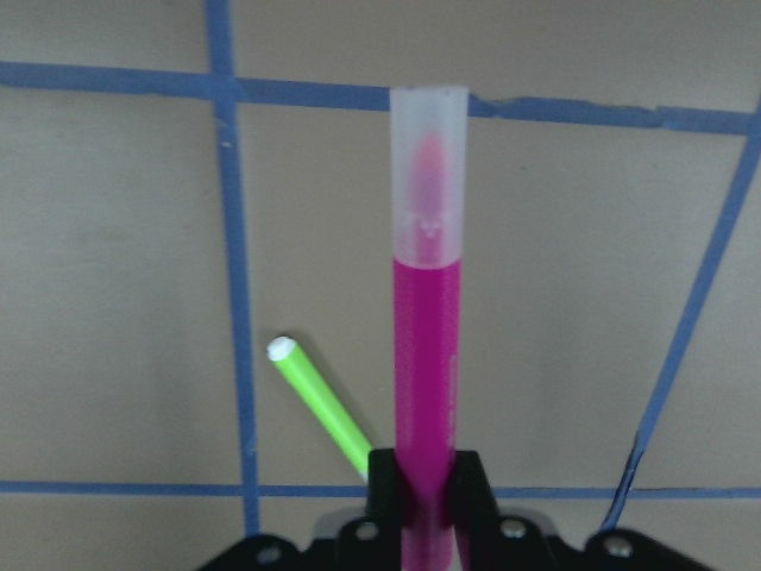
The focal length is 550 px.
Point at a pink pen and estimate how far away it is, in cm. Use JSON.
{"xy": [429, 115], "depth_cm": 11.2}
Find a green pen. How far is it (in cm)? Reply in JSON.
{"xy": [289, 357], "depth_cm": 28.1}
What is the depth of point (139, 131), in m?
0.236
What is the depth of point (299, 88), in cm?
23.1
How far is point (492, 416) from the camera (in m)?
0.323
